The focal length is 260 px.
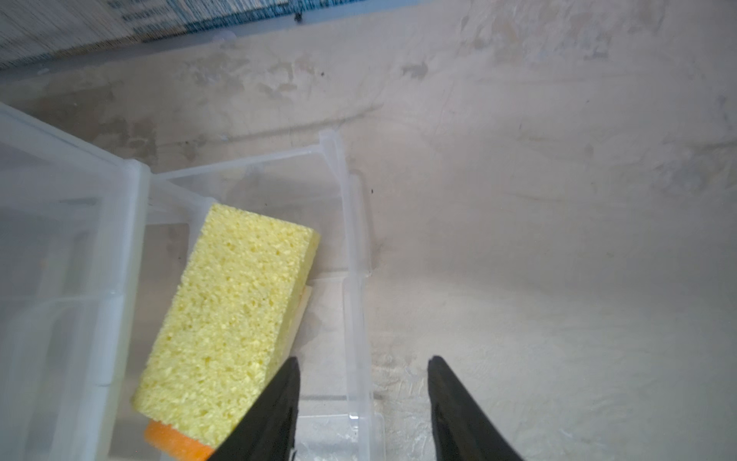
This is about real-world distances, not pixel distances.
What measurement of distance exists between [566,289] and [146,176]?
284mm

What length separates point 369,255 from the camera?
0.198 m

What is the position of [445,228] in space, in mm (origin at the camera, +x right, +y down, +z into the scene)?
(60, 0, 193)

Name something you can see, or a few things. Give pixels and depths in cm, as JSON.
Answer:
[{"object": "yellow sponge", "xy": [232, 319], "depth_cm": 15.6}, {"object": "orange sponge", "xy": [175, 442], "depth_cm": 15.6}]

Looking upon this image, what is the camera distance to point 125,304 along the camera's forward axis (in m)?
0.146

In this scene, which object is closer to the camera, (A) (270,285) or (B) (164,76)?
(A) (270,285)

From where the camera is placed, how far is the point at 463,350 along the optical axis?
173 millimetres

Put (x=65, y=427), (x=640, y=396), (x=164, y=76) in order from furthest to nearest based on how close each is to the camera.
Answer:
(x=164, y=76)
(x=640, y=396)
(x=65, y=427)

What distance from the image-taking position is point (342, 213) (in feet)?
0.687

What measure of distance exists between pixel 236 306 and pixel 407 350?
0.377ft

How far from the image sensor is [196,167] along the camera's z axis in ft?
0.801

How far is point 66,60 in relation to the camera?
320mm

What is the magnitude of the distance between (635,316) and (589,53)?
7.29 inches

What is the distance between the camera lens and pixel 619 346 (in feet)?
0.525

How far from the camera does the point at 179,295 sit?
165mm

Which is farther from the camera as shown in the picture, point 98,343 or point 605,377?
point 605,377

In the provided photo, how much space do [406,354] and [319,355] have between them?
63 mm

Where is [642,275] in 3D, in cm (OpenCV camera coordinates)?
(17.9, 2.8, 16.6)
